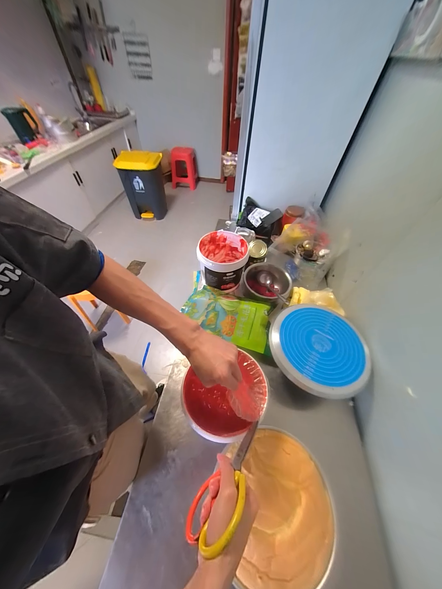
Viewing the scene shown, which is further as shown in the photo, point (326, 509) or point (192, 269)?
point (192, 269)

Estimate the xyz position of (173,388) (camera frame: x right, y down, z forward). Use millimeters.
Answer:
(-153, 301, 627)

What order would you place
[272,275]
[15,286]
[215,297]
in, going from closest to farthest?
[15,286] < [215,297] < [272,275]

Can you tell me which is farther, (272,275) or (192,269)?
(192,269)

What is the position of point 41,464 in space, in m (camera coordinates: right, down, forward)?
(-0.165, 0.157, 0.180)

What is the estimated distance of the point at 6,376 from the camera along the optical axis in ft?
0.55

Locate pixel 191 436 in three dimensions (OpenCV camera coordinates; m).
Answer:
(-0.083, 0.402, 0.552)

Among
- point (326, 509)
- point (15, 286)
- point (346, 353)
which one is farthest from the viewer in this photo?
point (346, 353)

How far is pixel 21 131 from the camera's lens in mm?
1788

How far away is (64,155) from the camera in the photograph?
6.096 feet

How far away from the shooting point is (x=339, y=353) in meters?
0.58

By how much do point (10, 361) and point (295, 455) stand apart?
0.56 metres

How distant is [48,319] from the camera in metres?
0.24

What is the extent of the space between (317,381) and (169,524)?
1.594 feet

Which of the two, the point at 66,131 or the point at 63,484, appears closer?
the point at 63,484

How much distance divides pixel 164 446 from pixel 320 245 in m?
1.06

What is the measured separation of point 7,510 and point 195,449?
0.45 metres

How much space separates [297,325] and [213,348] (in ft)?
1.29

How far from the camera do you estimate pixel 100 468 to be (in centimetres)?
35.3

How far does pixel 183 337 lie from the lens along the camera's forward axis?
0.34 metres

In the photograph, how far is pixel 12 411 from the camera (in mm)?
164

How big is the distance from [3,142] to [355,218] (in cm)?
271.4

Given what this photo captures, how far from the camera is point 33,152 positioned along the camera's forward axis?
5.648 feet
